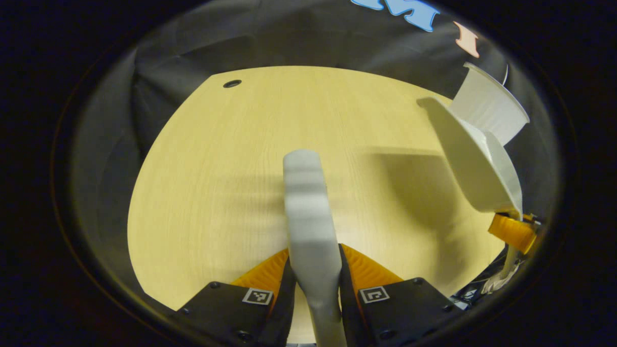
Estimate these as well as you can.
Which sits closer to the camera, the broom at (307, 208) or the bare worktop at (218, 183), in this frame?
The broom is in front.
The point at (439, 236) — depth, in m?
Estimated at 0.17 m.
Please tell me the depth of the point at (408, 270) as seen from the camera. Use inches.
Roughly 6 in.
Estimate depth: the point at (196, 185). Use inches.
8 in.
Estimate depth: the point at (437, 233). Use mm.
The point at (437, 233) sits about 172 mm away.
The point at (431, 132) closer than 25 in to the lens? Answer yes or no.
Yes
